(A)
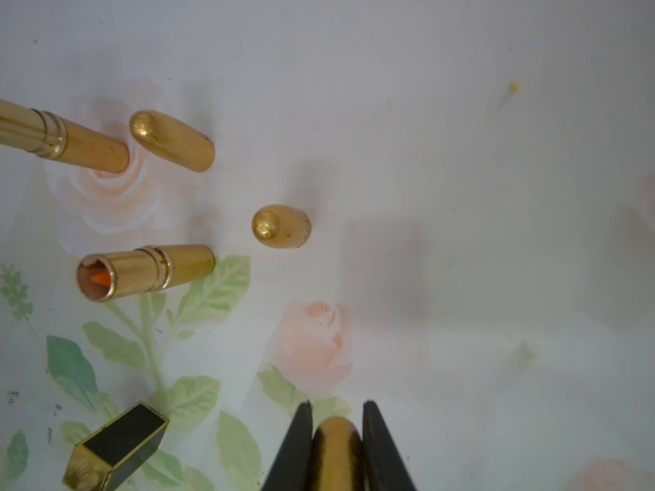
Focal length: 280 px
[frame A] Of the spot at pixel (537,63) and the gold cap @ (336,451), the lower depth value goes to the gold cap @ (336,451).
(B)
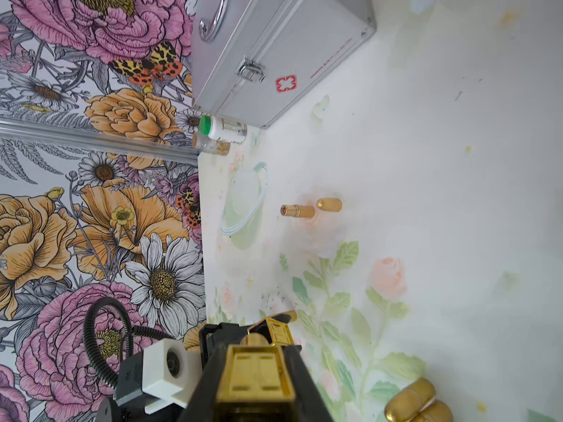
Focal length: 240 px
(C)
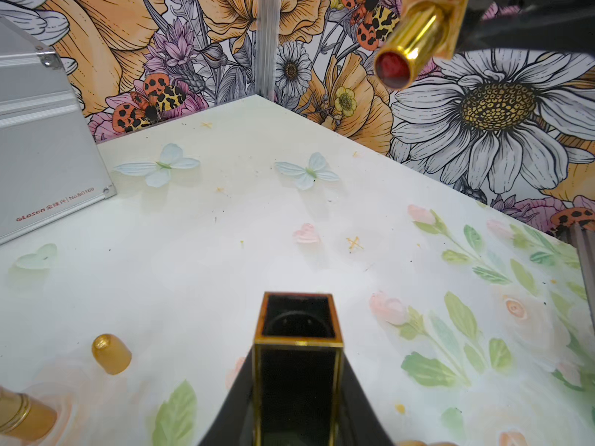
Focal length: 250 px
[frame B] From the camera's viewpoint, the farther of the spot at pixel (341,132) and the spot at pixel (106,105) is the spot at pixel (106,105).
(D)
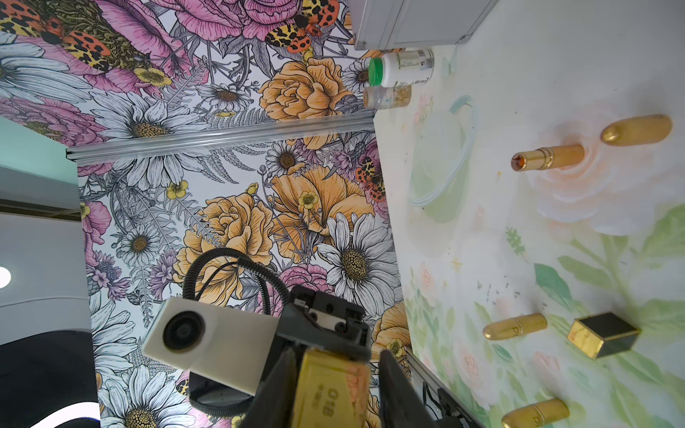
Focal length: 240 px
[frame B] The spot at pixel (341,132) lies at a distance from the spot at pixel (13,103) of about 82 cm.
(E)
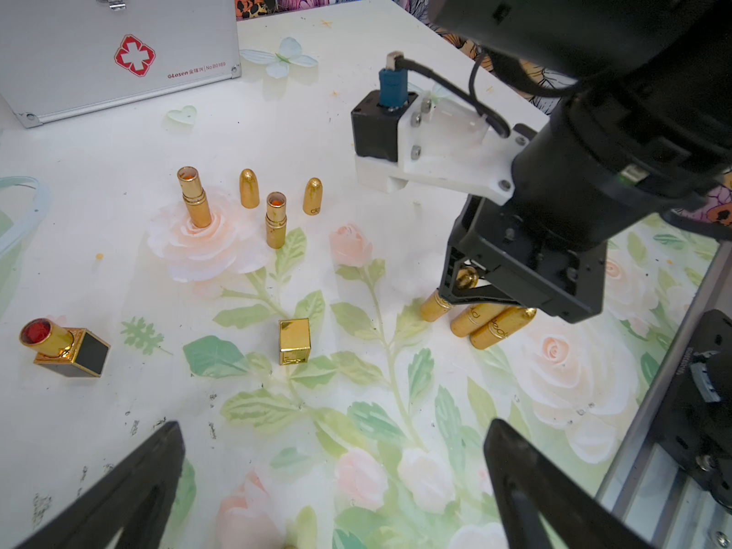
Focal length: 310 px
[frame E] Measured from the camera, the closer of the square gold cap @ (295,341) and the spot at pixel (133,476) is the spot at pixel (133,476).
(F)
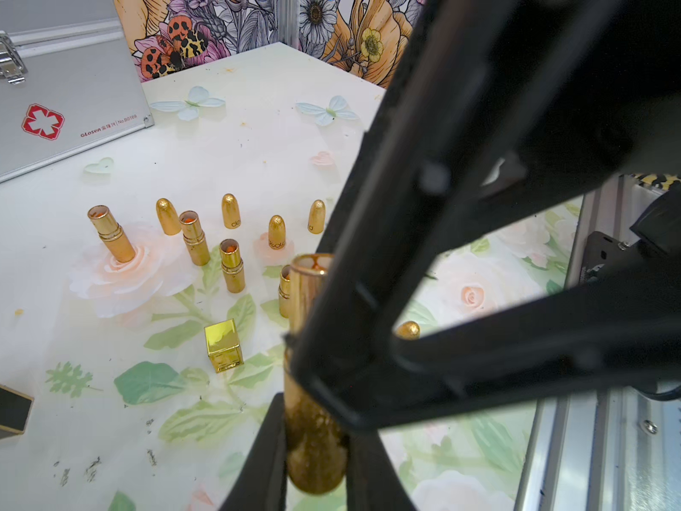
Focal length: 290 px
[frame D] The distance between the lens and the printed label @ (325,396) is 8 cm.
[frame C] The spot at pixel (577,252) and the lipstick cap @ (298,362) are 56 cm apart.
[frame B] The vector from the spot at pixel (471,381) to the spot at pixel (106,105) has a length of 87 cm.
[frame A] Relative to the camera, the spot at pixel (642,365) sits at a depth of 12 cm.
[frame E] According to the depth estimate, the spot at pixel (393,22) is 60 cm from the camera.
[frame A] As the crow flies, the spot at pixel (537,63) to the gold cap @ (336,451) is 16 cm.
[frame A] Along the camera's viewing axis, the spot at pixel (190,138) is 13 cm out.
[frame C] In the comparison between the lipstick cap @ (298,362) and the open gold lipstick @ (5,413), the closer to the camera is the lipstick cap.
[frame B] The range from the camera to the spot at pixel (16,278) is 54 cm.
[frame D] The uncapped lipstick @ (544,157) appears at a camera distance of 22 cm.
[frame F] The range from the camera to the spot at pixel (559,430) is 26 cm.
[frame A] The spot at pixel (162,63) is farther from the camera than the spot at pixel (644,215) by 4 cm.
